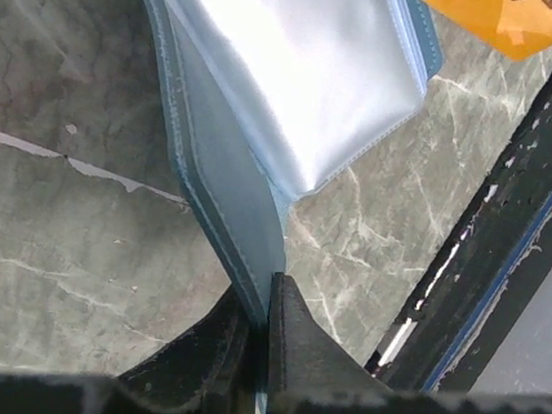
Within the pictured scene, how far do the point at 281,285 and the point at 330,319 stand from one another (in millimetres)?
132

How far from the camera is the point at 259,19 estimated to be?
14.6cm

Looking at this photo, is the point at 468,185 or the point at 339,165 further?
the point at 468,185

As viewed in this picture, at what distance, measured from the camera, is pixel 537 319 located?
390mm

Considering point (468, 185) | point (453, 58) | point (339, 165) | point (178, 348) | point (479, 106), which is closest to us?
point (178, 348)

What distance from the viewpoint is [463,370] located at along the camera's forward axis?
1.161 feet

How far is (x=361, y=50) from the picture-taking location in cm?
16.8

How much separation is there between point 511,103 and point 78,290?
206mm

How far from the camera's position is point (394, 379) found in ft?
1.03

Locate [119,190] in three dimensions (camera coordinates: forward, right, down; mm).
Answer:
(166, -46, -5)

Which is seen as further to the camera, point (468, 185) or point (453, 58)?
point (468, 185)

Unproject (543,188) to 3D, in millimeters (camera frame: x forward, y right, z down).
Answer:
(309, 151, -10)

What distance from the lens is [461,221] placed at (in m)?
0.28

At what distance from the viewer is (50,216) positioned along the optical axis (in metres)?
0.16

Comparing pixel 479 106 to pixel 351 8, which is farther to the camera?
pixel 479 106

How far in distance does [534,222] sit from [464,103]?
0.12 m

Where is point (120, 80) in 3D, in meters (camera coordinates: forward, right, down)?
(0.151, -0.042, -0.034)

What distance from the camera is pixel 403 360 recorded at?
1.017 ft

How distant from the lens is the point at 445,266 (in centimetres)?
29.0

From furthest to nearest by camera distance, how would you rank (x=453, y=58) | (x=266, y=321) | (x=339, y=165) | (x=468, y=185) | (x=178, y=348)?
(x=468, y=185), (x=453, y=58), (x=339, y=165), (x=266, y=321), (x=178, y=348)

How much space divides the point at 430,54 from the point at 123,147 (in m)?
0.10

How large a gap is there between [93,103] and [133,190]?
2.9 cm
